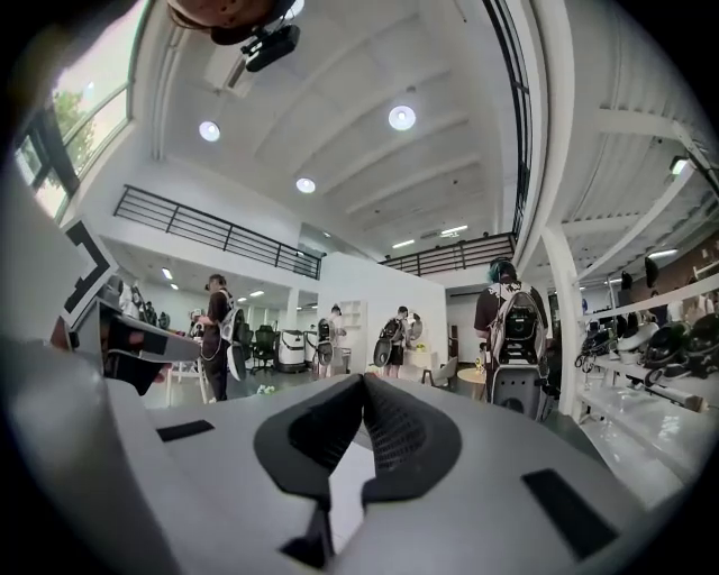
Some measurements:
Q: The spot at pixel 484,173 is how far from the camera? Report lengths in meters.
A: Estimated at 4.827 m.
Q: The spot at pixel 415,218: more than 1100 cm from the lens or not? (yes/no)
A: no
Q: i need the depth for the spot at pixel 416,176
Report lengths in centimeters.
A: About 559.9 cm.
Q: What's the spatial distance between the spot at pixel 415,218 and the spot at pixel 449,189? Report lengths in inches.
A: Approximately 86.9 in.
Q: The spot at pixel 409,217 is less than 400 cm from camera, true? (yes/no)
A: no
